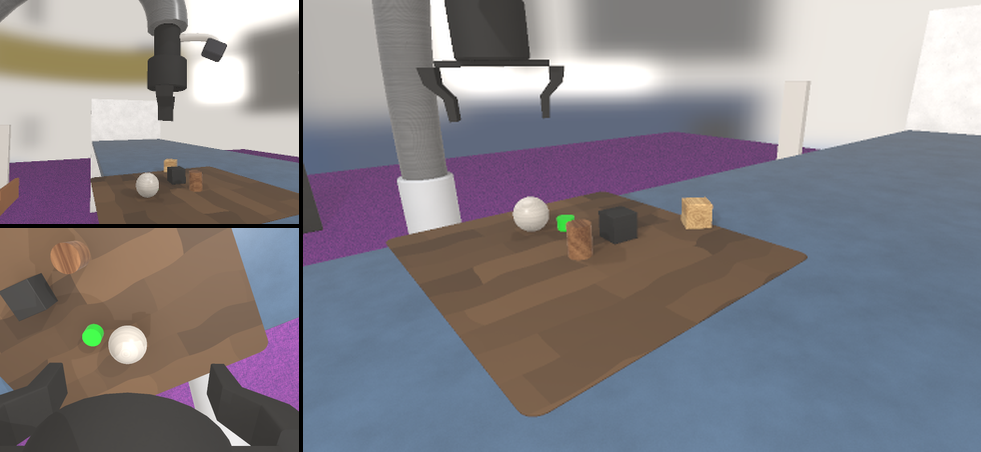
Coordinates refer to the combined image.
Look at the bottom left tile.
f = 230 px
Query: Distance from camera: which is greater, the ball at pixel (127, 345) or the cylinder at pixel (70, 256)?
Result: the ball
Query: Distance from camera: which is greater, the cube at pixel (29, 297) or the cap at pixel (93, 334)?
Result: the cap
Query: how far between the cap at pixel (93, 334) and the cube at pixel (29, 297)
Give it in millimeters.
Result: about 73 mm
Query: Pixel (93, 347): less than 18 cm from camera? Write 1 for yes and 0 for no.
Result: 0
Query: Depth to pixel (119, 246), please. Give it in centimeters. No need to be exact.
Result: about 23 cm
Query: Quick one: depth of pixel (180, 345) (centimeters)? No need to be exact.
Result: about 28 cm
